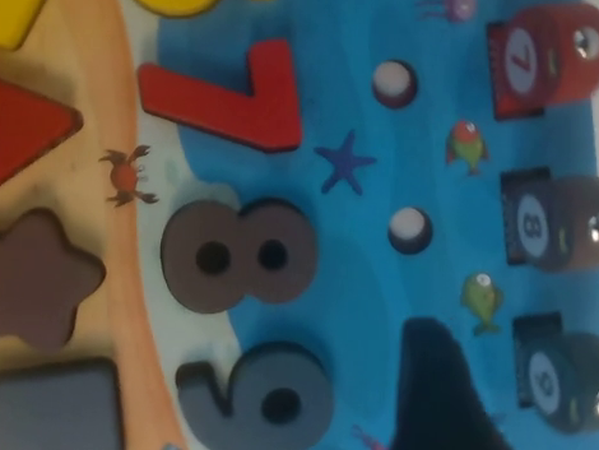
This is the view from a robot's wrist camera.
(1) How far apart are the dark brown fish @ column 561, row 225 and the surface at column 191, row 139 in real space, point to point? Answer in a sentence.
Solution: The direct distance between the dark brown fish @ column 561, row 225 and the surface at column 191, row 139 works out to 9.1 centimetres.
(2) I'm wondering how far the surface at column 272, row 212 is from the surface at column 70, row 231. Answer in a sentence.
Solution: In the real scene, the surface at column 70, row 231 and the surface at column 272, row 212 are separated by 5.0 centimetres, point to point.
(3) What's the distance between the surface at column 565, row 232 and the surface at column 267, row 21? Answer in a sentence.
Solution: The Euclidean distance from the surface at column 565, row 232 to the surface at column 267, row 21 measures 8.8 centimetres.
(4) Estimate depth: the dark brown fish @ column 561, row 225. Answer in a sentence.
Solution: The dark brown fish @ column 561, row 225 appears at a camera distance of 18.0 centimetres.
